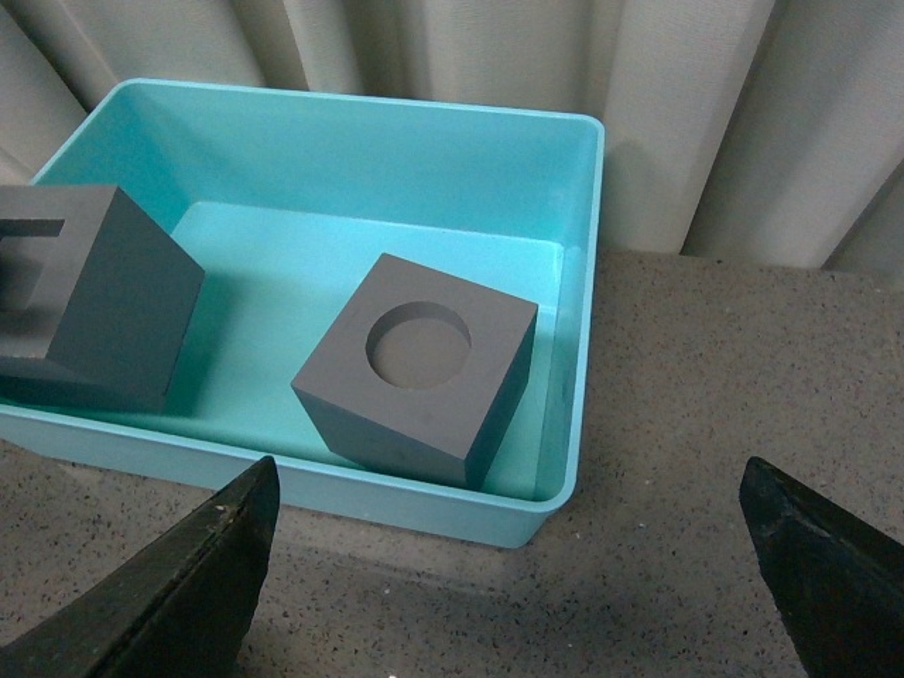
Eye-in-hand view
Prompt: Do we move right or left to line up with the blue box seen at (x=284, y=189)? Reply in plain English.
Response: With the gripper as reference, the blue box seen at (x=284, y=189) sits to the left.

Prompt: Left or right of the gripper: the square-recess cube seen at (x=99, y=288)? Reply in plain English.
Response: With the gripper as reference, the square-recess cube seen at (x=99, y=288) sits to the left.

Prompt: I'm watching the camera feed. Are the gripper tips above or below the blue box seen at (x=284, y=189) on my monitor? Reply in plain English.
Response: The gripper tips appear below the blue box seen at (x=284, y=189) in the image.

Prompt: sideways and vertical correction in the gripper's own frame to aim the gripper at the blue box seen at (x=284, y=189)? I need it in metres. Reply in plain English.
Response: The alignment correction needed for the blue box seen at (x=284, y=189) in the gripper's frame is 0.135 m left and 0.039 m down.

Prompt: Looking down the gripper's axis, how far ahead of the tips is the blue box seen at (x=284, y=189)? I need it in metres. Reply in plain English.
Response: The remaining forward travel before the fingers are even with the blue box seen at (x=284, y=189) is 0.343 m.

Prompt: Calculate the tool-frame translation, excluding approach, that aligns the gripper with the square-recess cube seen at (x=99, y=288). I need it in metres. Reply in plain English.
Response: The in-plane displacement from the gripper axis to the square-recess cube seen at (x=99, y=288) amounts to 0.180 m left and 0.042 m down.

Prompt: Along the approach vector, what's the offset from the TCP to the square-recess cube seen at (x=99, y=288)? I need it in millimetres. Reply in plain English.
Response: Moving straight along its axis, the tool tip reaches the level of the square-recess cube seen at (x=99, y=288) after 172 mm.

